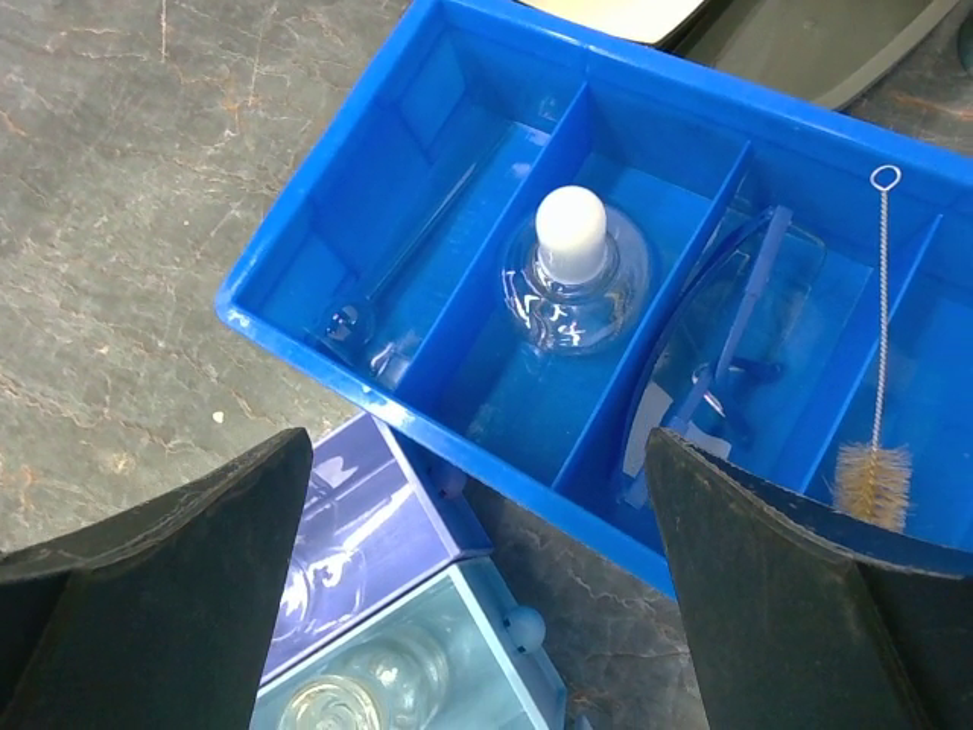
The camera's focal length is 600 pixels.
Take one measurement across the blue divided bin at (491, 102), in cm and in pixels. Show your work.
Real size ≈ 19.8 cm
Edge pixels: (558, 526), (716, 72)
Size in pixels = √((716 − 558)² + (526 − 72)²) = 481 px
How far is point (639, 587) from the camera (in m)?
0.28
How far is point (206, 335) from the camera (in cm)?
36.4
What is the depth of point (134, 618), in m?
0.08
